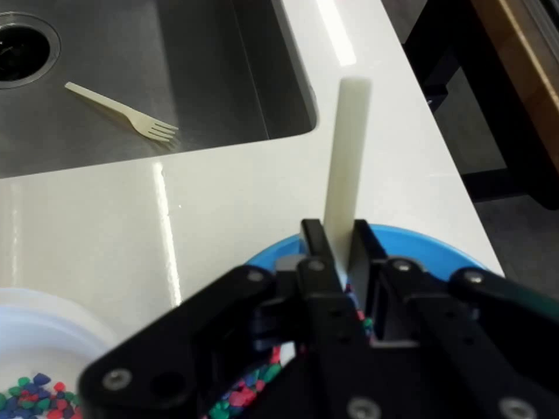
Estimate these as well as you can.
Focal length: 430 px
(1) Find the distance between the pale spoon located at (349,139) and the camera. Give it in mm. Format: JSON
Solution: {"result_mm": 150}
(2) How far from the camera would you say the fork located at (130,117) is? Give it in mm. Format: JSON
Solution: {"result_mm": 475}
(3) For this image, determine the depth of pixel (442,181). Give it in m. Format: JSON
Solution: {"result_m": 0.302}
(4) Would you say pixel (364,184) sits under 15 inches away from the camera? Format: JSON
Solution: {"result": true}
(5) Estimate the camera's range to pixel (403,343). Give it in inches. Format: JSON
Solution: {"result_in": 4.1}
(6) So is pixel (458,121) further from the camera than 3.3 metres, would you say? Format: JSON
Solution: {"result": false}
